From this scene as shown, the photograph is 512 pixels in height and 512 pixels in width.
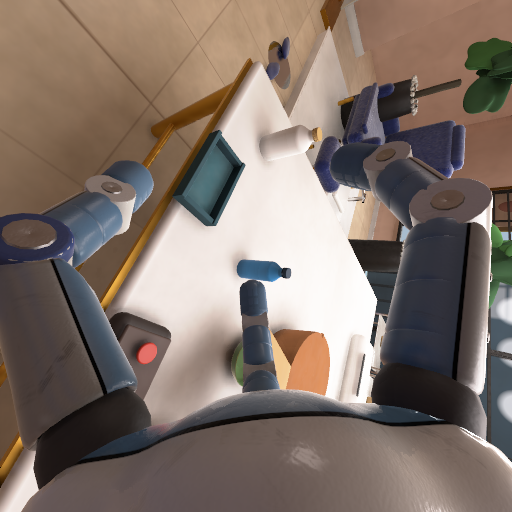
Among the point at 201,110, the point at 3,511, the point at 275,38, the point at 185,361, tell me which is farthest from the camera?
the point at 275,38

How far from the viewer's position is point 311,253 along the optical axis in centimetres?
129.9

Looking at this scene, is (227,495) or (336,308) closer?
(227,495)

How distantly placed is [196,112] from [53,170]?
652 millimetres

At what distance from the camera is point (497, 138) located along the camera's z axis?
449.4cm

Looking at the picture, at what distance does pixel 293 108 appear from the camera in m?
2.23

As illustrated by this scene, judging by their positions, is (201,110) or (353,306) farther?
(353,306)

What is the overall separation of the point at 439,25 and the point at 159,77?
496.3 cm

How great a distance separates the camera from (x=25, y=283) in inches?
2.14

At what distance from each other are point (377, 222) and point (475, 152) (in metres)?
2.08

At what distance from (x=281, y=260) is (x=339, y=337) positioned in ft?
3.06

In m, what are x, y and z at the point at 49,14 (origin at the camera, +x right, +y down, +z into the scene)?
(-0.834, -0.976, 1.006)

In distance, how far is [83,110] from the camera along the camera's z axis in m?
1.11

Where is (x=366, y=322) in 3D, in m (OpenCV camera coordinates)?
(0.984, 0.592, 2.217)

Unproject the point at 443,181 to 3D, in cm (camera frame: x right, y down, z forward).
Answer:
(5.3, -2.1, 7.0)

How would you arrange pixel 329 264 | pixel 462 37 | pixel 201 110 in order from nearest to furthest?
pixel 201 110, pixel 329 264, pixel 462 37

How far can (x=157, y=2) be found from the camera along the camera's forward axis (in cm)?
135.3

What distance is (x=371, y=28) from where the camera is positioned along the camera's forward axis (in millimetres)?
3508

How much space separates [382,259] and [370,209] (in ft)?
8.24

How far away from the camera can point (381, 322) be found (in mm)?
3158

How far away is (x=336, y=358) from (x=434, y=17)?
4.42 metres

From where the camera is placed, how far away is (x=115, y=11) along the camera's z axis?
3.917ft

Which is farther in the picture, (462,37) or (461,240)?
(462,37)
